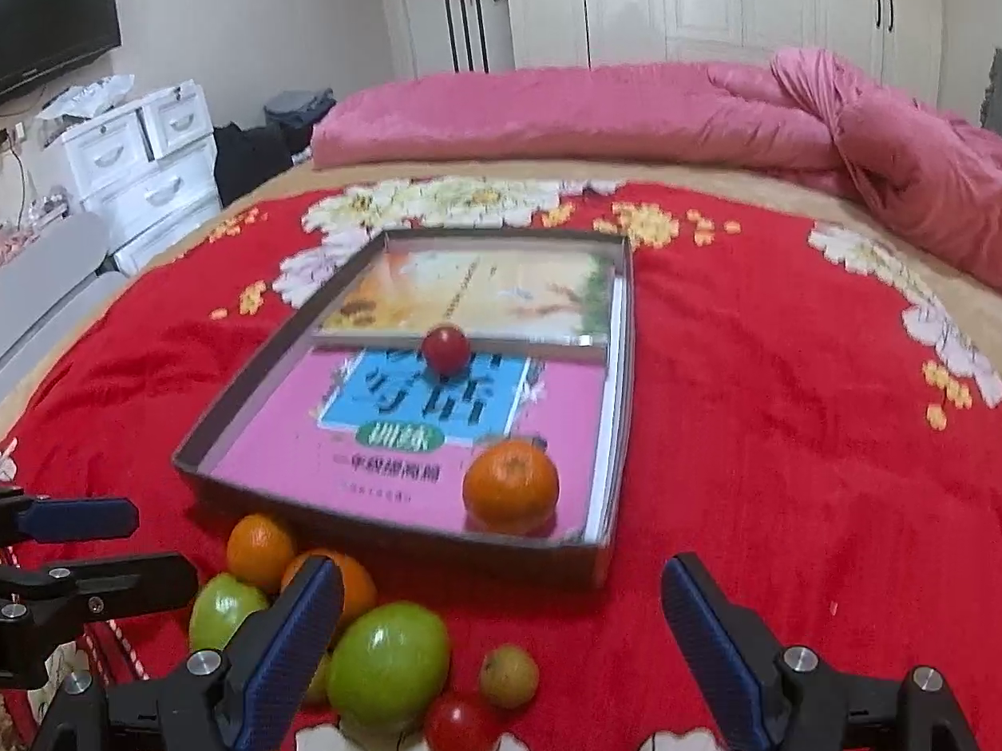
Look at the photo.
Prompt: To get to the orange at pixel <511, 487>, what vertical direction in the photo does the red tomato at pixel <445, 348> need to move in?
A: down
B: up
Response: A

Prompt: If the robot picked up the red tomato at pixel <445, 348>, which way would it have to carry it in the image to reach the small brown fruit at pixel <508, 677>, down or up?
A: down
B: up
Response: A

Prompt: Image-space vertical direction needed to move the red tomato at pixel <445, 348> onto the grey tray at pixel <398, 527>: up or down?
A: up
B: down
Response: B

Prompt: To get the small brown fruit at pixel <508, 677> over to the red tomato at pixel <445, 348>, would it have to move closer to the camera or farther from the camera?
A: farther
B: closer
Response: A

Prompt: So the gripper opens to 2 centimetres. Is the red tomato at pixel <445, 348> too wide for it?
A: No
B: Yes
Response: B

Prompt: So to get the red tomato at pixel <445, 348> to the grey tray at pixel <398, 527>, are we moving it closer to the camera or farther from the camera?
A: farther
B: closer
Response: B

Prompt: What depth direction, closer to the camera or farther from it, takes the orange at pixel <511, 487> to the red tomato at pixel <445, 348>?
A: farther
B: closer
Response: A

